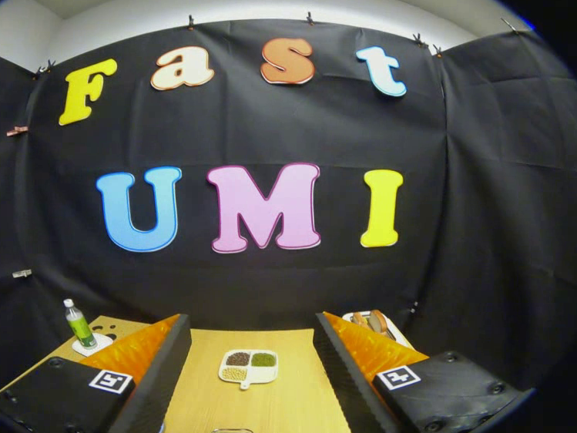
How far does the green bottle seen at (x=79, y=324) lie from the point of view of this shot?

502 mm

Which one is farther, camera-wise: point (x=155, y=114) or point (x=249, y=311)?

Point (x=249, y=311)

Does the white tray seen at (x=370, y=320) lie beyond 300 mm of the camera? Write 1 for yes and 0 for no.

1

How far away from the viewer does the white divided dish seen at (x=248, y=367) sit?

562 mm

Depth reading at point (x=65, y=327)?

721 mm

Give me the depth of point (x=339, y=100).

793 mm

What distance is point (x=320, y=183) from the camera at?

814 mm

